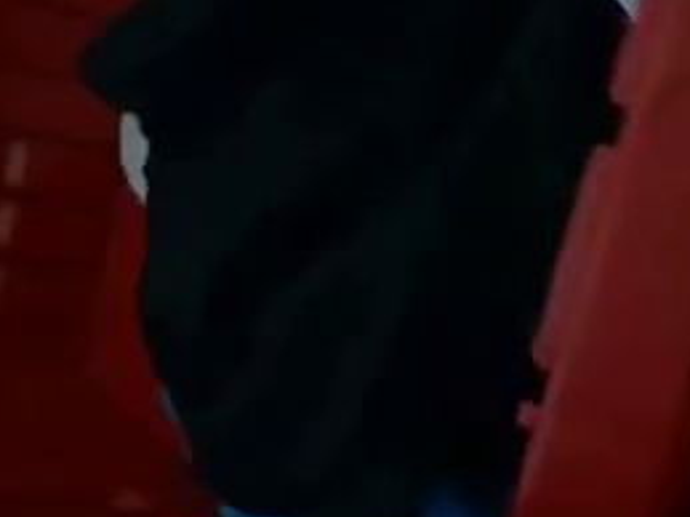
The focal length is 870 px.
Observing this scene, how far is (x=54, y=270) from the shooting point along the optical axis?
1.488 feet

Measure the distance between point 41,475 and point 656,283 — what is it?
12.33 inches

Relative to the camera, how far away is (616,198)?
8.8 centimetres

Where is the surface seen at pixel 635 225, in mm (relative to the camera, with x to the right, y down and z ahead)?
(30, -4, 87)

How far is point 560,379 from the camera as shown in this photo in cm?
9.0

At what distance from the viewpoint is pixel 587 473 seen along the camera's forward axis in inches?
3.49

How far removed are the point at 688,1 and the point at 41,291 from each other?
41.1cm

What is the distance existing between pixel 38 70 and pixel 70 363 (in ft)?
0.452

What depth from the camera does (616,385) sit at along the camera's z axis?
8.7 centimetres

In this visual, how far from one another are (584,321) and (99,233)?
397mm

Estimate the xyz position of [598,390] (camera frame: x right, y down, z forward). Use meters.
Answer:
(0.027, 0.014, 0.088)

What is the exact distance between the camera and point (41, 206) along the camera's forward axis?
1.466ft

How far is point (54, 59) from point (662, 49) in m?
0.391

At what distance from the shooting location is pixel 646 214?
8.6cm

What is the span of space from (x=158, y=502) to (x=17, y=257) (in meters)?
0.159

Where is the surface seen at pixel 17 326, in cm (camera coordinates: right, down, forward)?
(-15.5, 3.4, 44.7)

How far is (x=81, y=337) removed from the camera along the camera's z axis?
1.502 ft

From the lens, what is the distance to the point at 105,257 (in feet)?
1.515
